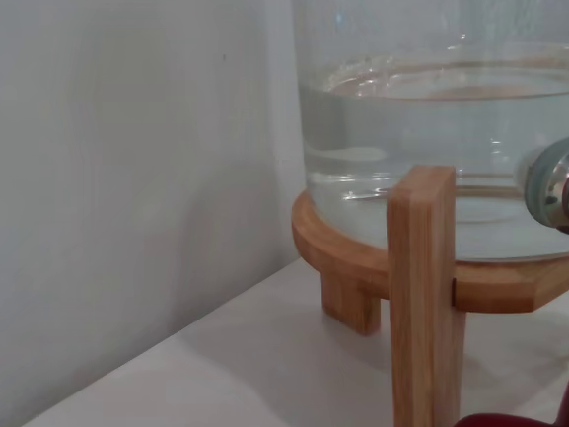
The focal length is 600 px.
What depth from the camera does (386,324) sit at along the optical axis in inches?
14.54

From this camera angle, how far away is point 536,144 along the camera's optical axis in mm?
214

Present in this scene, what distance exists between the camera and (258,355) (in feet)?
1.151

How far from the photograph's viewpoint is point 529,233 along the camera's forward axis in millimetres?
218

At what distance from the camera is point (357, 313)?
0.362 metres

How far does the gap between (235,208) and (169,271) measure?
0.217ft

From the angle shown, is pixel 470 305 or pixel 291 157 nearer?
pixel 470 305

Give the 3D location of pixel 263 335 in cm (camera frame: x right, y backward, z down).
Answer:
(-1.3, -37.0, 7.5)

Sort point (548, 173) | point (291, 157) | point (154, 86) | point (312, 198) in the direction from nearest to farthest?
point (548, 173), point (312, 198), point (154, 86), point (291, 157)

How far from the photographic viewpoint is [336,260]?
236 millimetres

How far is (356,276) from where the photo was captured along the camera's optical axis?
22.9cm

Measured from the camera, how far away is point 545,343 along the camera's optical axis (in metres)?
0.342

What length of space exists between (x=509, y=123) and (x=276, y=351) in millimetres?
198

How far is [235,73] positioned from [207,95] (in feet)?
0.089

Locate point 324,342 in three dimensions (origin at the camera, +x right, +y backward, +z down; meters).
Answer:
(0.024, -0.359, 0.077)

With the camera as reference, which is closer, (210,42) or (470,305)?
(470,305)

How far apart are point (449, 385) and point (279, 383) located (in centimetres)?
11.9

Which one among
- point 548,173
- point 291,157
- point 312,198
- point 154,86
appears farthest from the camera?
point 291,157

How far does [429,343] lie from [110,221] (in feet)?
0.679

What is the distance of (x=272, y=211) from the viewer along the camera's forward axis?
451 mm

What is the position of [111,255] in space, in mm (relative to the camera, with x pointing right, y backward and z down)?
(-99, -348, 25)

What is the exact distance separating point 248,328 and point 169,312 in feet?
0.180
